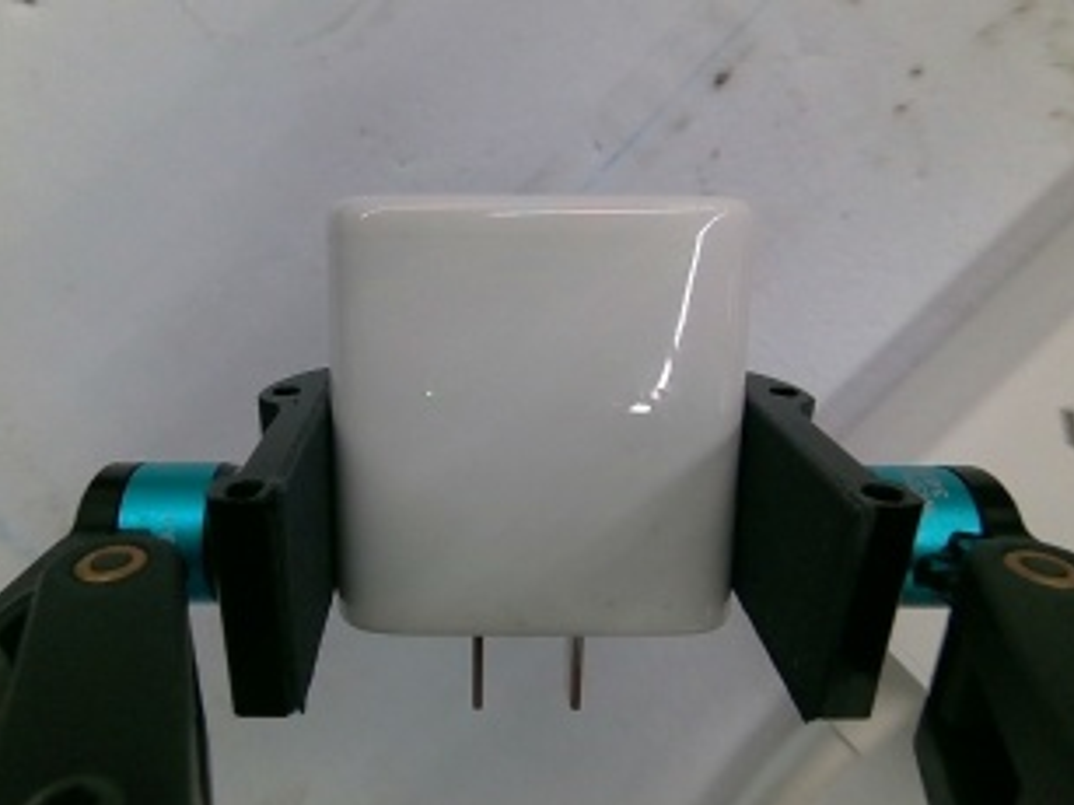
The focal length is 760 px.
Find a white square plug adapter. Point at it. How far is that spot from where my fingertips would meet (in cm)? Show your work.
Where the fingertips would meet: pixel (526, 433), depth ≈ 11.2 cm
White square plug adapter: pixel (537, 372), depth ≈ 8.8 cm
Forward = object depth - fingertip depth = 8.8 - 11.2 = -2.4 cm
Right of the fingertips ≈ -0.1 cm
Down from the fingertips ≈ -0.7 cm
Distance = √(forward² + right² + down²) = √((-2.4)² + (-0.1)² + (-0.7)²) = 2.5 cm
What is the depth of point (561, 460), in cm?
8.9
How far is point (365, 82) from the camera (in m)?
0.161
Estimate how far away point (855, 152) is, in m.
0.164
